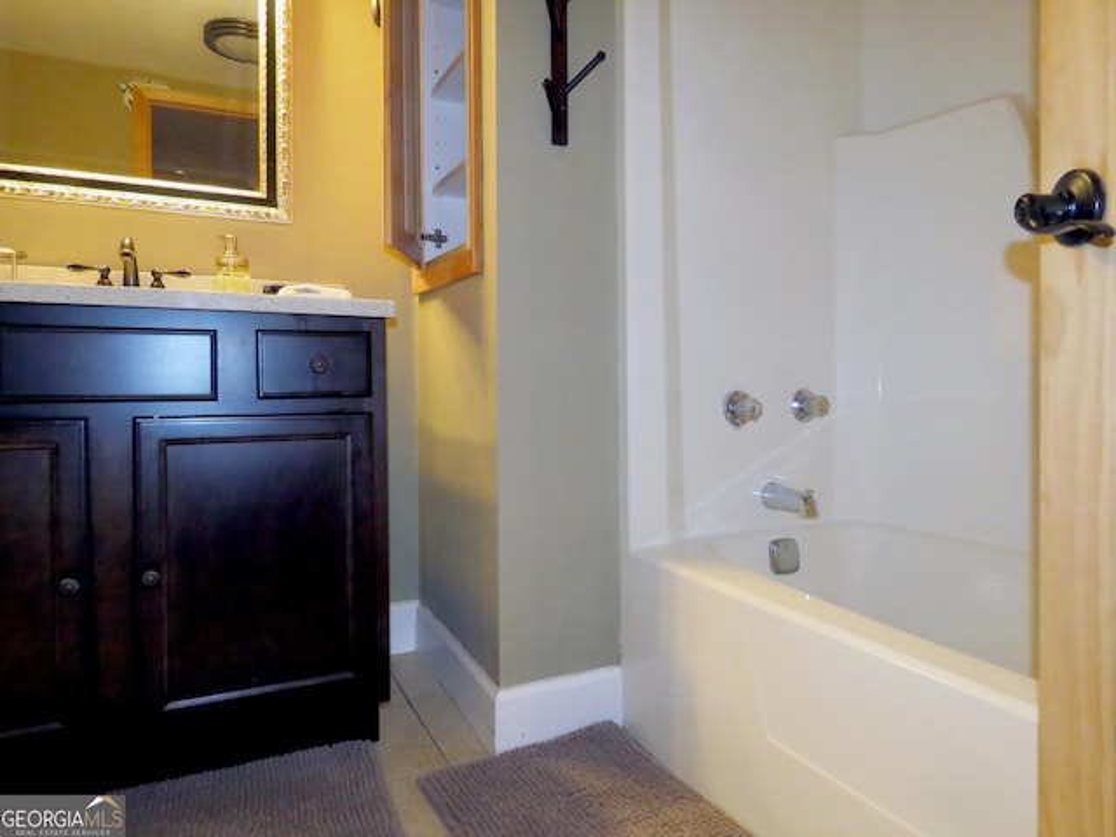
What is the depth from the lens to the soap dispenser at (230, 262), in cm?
156.4
